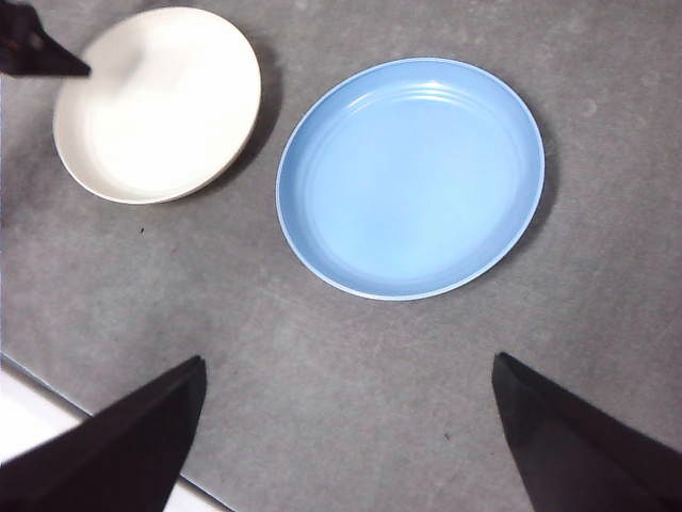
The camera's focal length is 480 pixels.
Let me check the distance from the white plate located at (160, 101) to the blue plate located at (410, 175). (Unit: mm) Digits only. 272
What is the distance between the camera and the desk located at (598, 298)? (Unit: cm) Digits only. 31.5
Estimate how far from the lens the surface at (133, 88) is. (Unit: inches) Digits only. 19.2
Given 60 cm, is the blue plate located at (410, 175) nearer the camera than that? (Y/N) Y
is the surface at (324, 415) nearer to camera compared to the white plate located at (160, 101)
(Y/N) Y
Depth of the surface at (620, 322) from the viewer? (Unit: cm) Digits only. 30.6
